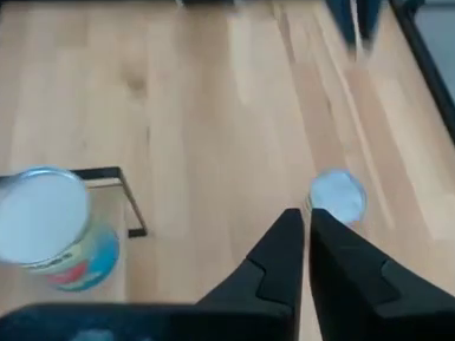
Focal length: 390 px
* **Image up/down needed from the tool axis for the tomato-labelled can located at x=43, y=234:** down
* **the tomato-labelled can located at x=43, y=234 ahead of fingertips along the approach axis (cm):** 12
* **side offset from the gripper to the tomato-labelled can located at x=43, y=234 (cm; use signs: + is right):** -15
